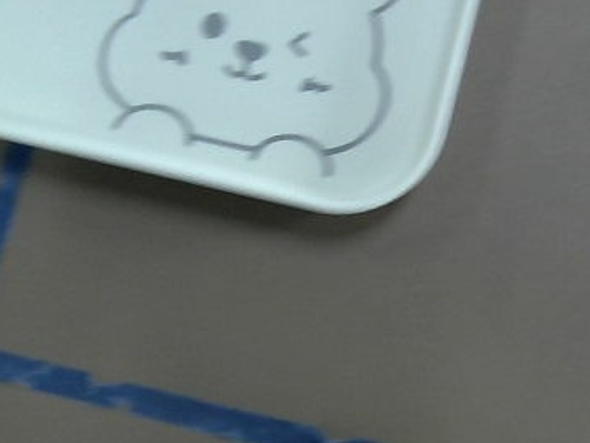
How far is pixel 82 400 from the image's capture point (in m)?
0.28

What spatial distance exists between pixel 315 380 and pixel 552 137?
123 millimetres

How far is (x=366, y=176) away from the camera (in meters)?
0.28

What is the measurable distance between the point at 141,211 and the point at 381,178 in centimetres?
8.9

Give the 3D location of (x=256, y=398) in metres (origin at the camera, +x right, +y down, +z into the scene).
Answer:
(-0.014, 0.063, 0.275)

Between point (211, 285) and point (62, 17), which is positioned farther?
point (62, 17)

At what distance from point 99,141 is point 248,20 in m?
0.07

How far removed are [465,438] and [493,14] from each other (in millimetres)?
156

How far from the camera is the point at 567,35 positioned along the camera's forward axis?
281mm

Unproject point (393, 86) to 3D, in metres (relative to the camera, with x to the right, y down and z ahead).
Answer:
(0.036, -0.050, 0.285)

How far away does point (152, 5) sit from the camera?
0.30 meters

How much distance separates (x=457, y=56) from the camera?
27.9cm

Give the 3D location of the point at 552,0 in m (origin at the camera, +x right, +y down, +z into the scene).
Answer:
(0.096, -0.083, 0.284)

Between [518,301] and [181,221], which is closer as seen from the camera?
[518,301]

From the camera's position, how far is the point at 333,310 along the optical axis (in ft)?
0.90

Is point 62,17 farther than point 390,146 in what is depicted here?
Yes

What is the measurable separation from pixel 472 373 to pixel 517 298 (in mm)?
32

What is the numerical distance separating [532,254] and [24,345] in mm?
185

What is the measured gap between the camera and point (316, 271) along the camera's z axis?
279mm

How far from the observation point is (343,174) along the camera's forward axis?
282mm

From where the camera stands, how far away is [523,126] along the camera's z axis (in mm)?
278
